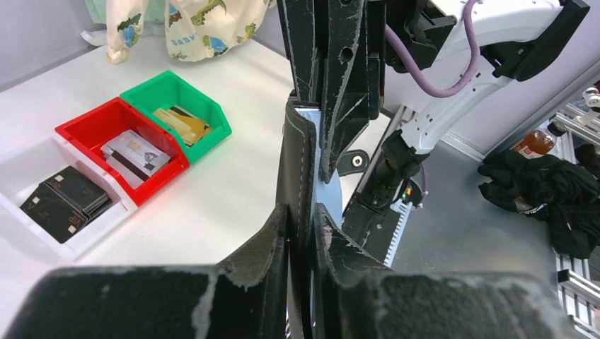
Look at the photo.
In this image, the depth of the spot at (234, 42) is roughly 79.5 cm.
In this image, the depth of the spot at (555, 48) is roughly 41.9 cm.
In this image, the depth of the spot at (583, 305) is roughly 66.9 cm.
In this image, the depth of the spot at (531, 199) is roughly 75.8 cm.
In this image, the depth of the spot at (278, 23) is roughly 92.7 cm.
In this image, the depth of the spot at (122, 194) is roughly 48.7 cm.
